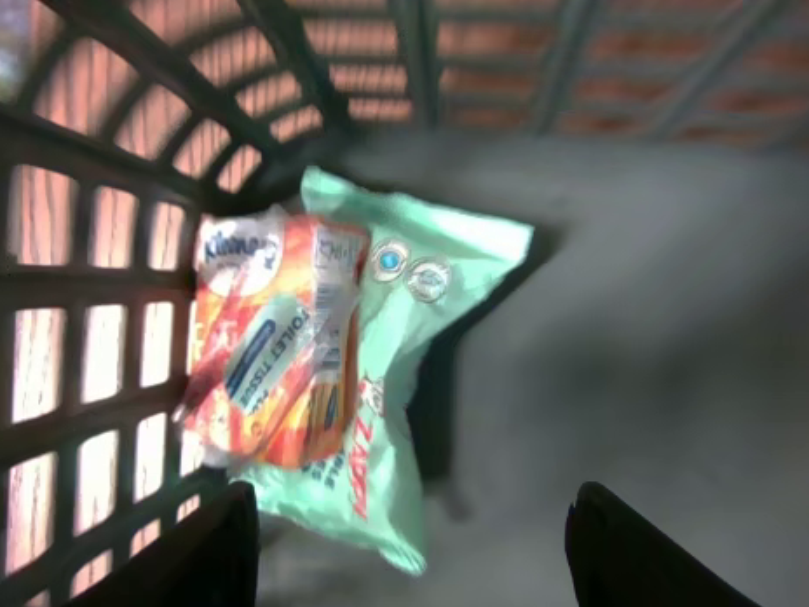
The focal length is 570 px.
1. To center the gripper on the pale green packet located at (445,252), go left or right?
right
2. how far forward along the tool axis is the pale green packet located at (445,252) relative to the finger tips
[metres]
around 0.097 metres
